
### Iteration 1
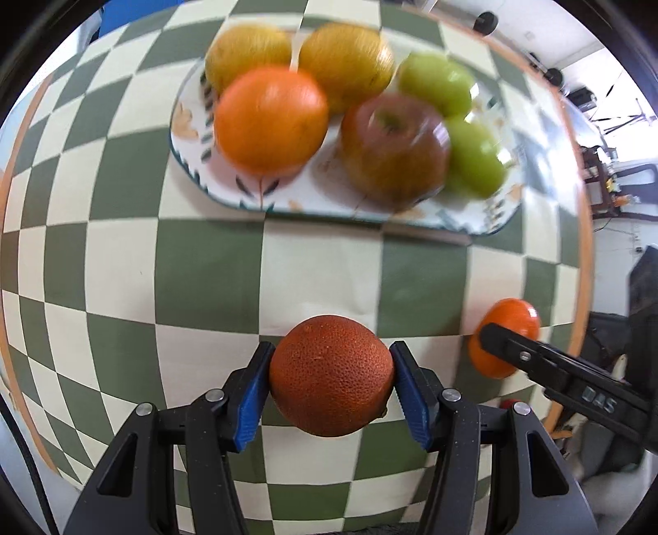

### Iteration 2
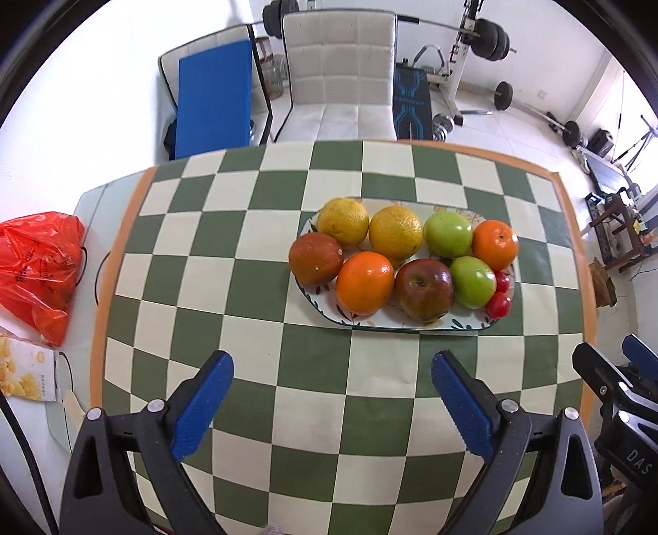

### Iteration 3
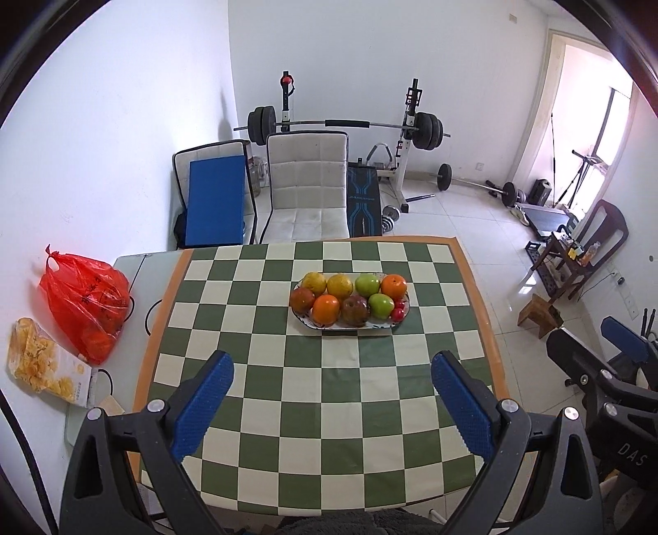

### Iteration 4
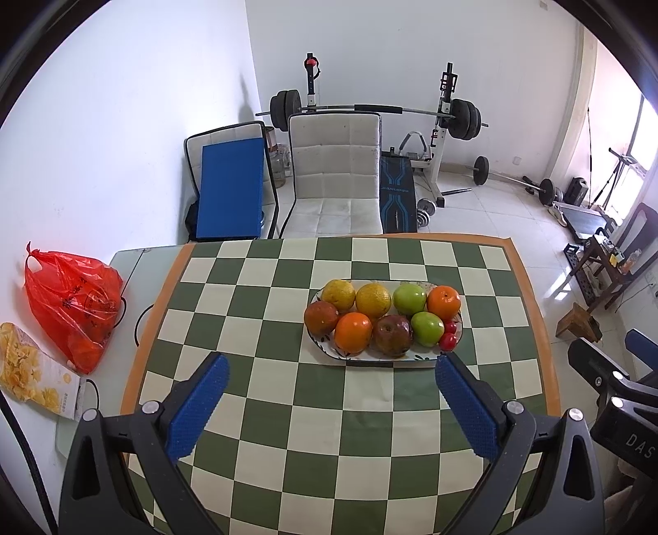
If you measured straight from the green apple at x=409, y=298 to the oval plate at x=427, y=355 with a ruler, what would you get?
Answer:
It's about 100 millimeters.
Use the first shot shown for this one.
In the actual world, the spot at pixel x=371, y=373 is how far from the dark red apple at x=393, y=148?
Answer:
approx 110 millimeters
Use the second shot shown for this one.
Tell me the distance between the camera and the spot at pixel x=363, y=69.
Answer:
Maybe 670 millimeters.
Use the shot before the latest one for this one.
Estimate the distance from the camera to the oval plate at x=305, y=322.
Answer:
540 millimeters.
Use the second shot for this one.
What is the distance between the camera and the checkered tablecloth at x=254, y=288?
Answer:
I'd estimate 302 millimeters.
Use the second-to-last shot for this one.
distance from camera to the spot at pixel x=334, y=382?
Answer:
480 millimeters.
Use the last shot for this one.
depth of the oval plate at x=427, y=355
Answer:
It's 381 millimeters away.
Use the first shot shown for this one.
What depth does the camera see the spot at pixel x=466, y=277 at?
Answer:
192 millimeters.
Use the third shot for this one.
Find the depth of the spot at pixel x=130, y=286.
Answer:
Roughly 608 millimeters from the viewpoint.
